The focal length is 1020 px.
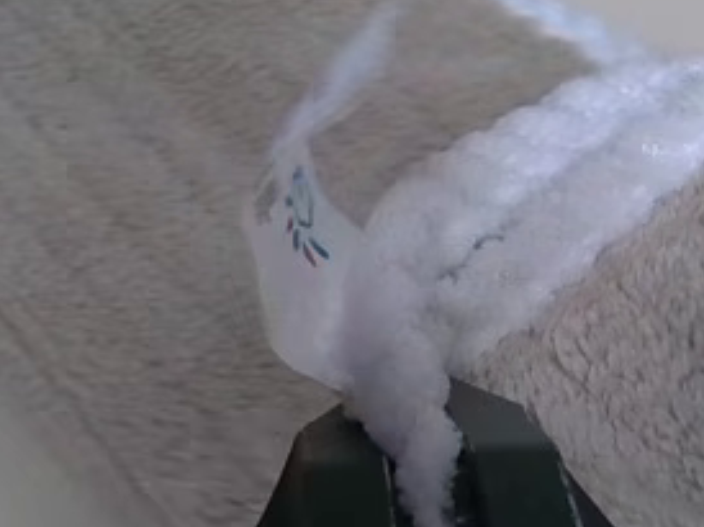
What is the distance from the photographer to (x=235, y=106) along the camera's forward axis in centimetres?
15.0

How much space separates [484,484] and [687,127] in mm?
60

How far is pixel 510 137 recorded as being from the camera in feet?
0.370

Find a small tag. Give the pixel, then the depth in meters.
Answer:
[301, 230], 0.102 meters

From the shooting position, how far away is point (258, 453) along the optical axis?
114mm

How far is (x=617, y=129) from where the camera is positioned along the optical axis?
0.374 ft

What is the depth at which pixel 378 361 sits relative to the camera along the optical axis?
84mm

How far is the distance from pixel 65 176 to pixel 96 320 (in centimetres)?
2.5

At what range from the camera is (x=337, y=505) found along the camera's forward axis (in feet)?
0.226

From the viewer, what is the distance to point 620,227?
0.108m

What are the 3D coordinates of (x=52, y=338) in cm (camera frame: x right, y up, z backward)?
(-3.9, -1.0, -13.2)

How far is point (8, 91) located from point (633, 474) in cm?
11.0

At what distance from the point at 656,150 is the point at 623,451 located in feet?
0.115

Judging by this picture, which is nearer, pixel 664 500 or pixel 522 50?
pixel 664 500

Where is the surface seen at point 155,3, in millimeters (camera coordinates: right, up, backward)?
(-31, 41, -165)

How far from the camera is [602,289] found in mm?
105

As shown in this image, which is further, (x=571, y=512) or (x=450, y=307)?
(x=450, y=307)
